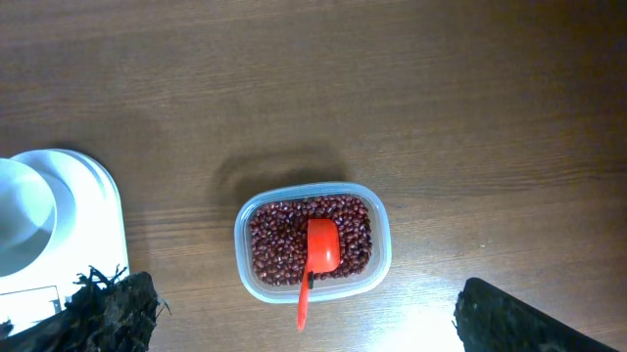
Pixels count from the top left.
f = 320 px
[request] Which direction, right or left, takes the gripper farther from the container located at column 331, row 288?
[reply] Left
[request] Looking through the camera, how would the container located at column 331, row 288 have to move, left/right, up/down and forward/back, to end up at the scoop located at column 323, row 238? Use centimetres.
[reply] Left: 1 cm, up: 5 cm and forward: 0 cm
